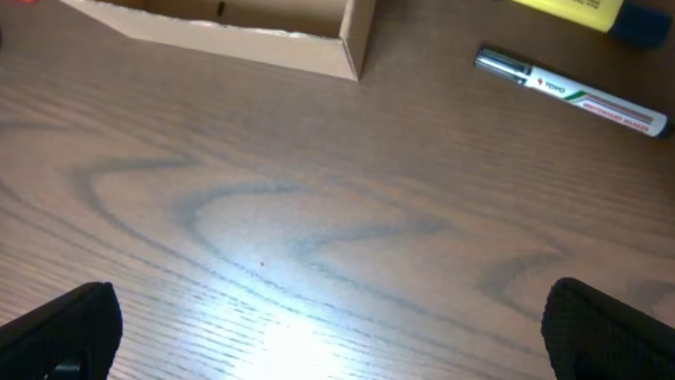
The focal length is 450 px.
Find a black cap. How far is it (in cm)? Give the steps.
Position in the image: (642, 25)
Opposite edges: (618, 16), (666, 35)
Apparent size = sqrt((666 - 618)**2 + (35 - 16)**2) = 52 px
True size ~ 3.3 cm
Distance from the camera = focal length * true size / apparent size = 450 * 3.3 / 52 = 28.6 cm
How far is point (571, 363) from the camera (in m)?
0.083
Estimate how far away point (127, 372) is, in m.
0.351
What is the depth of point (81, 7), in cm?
29.0
